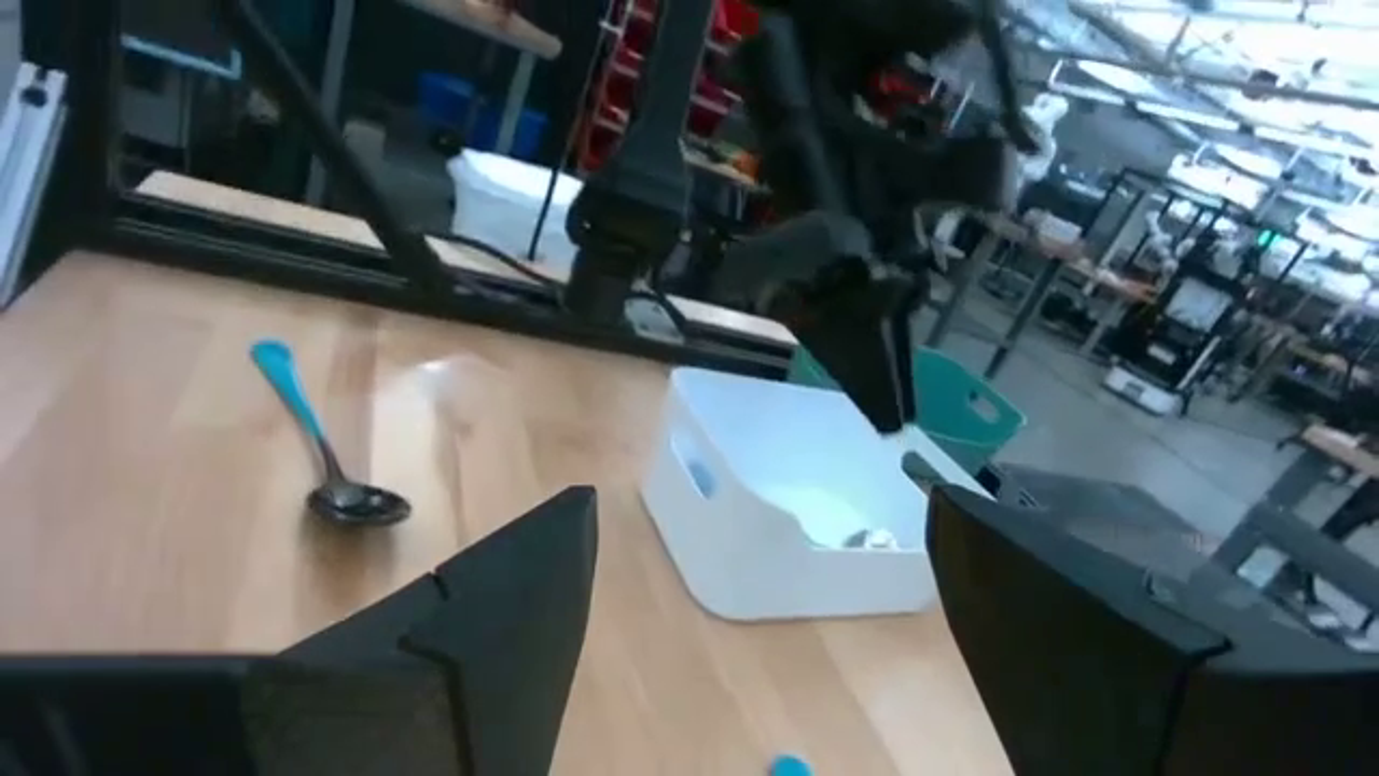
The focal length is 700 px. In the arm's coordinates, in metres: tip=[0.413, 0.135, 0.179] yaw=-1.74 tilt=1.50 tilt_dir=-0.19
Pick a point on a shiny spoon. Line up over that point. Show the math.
Shiny spoon: pixel (347, 503)
Where the gripper would land: below the picture
Offset right in the picture ≈ -0.126 m
Offset up in the picture ≈ 0.180 m
Picture right, in the arm's axes = (cos(yaw), sin(yaw)) = (cos(-1.74), sin(-1.74)) = (-0.168, -0.986)
Picture up, in the arm's axes = (-sin(yaw), cos(yaw)) = (0.986, -0.168)
Move = offset right × picture right + offset up × picture up = -0.126 × (-0.168, -0.986) + 0.180 × (0.986, -0.168) = (0.199, 0.094) m
Target = tip + move = (0.413, 0.135) + (0.199, 0.094) = (0.612, 0.229) m
Length of the move = √(0.199² + 0.094²) = 0.220 m
Lined up to begin with (within 0.02 m)? 0.220 ≥ 0.02, so no
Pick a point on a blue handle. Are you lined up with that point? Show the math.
Blue handle: pixel (270, 354)
Where the gripper would land: below the picture
Offset right in the picture ≈ -0.227 m
Offset up in the picture ≈ 0.299 m
Picture right, in the arm's axes = (cos(yaw), sin(yaw)) = (cos(-1.74), sin(-1.74)) = (-0.168, -0.986)
Picture up, in the arm's axes = (-sin(yaw), cos(yaw)) = (0.986, -0.168)
Move = offset right × picture right + offset up × picture up = -0.227 × (-0.168, -0.986) + 0.299 × (0.986, -0.168) = (0.333, 0.174) m
Target = tip + move = (0.413, 0.135) + (0.333, 0.174) = (0.746, 0.309) m
Length of the move = √(0.333² + 0.174²) = 0.376 m
Lined up (within 0.02 m)? 0.376 ≥ 0.02, so no
